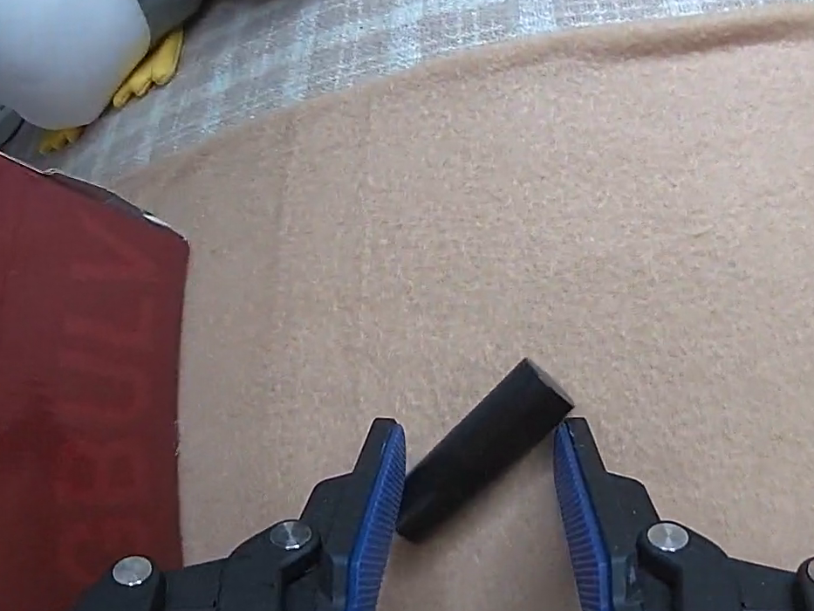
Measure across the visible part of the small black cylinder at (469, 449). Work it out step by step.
True size: about 1.5 cm
Edge pixels: (451, 431), (497, 478)
Apparent size = sqrt((497 - 451)^2 + (478 - 431)^2) = 66 px
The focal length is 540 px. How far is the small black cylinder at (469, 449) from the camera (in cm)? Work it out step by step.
Distance = focal length * true size / apparent size = 540 * 1.5 / 66 = 12.3 cm
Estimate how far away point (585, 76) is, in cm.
15.0
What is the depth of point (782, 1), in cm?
13.4
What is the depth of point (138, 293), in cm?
16.1
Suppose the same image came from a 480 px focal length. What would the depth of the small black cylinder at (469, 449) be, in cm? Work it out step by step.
Distance = focal length * true size / apparent size = 480 * 1.5 / 66 = 10.9 cm
